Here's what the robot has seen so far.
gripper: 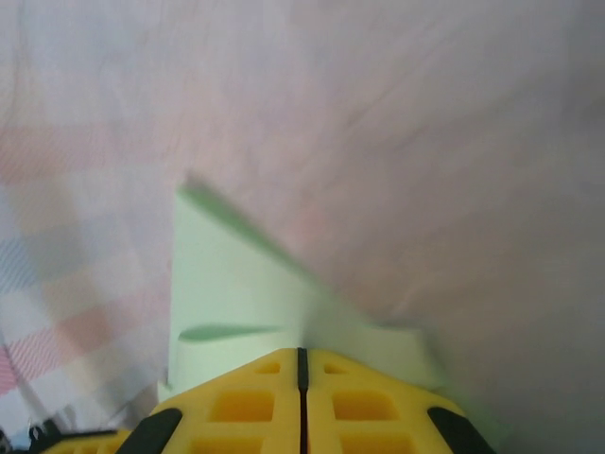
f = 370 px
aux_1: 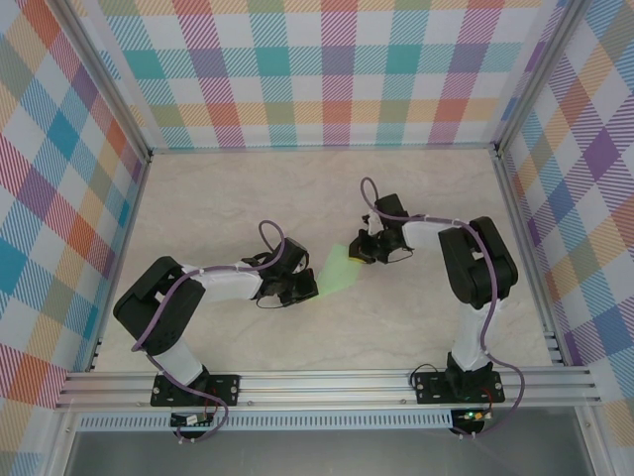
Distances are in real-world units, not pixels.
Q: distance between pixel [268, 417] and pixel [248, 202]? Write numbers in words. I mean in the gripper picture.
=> Five centimetres.
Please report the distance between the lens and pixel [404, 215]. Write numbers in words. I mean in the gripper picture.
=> Seven centimetres.
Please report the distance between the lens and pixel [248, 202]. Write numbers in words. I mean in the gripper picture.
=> Nine centimetres.
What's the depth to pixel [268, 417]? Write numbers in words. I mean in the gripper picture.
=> Seven centimetres.
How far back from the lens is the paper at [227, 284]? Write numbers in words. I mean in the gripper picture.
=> Ten centimetres.
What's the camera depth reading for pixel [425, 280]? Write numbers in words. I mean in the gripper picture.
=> Seven centimetres.
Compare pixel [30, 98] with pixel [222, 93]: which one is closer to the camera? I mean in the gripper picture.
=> Pixel [222, 93].
